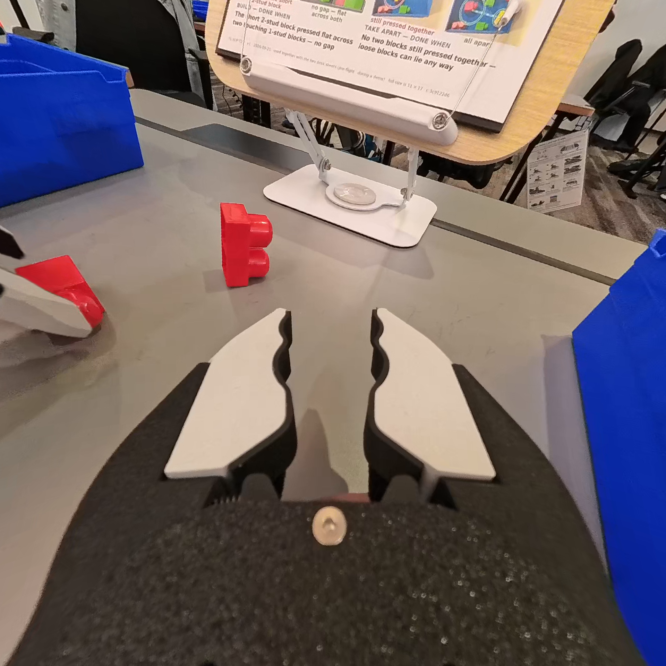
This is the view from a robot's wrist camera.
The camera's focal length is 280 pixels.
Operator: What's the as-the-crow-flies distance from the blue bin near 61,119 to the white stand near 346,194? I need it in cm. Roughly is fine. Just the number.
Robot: 32
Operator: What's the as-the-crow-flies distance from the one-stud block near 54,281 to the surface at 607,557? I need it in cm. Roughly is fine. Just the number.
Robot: 38
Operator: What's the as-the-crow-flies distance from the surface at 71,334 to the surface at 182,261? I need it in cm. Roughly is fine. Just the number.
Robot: 12
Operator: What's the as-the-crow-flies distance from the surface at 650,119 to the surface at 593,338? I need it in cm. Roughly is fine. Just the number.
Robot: 621
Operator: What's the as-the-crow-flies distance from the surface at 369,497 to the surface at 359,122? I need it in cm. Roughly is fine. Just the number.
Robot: 31
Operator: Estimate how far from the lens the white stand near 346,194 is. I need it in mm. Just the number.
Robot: 396
